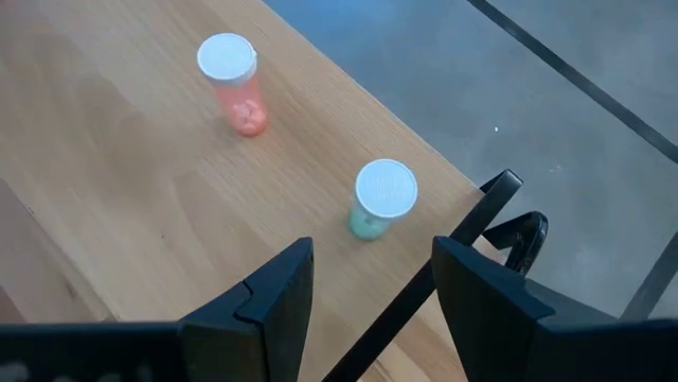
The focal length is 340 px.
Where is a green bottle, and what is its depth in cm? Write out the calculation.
Location: (382, 196)
Edges: (354, 195), (413, 205)
Span in pixels = sqrt((413 - 354)^2 + (205 - 195)^2) = 60 px
Physical span: about 2.5 cm
Depth = focal length * physical span / span in pixels = 340 * 2.5 / 60 = 14.2 cm
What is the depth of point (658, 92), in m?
1.54
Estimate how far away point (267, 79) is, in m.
0.23
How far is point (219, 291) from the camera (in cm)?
18.5
